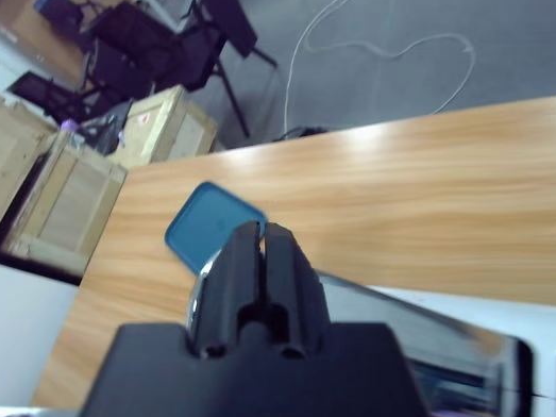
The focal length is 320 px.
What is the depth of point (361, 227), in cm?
45.8
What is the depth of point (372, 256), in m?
0.431
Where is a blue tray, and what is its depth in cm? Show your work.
Position in the image: (213, 212)
Edges: (181, 259), (241, 199)
Apparent span = √((241 − 181)² + (259 − 199)²) = 85 px
Real span ≈ 17.0 cm
Depth = focal length × real span / apparent span = 320 × 17.0 / 85 = 64.0 cm
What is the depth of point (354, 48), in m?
1.696
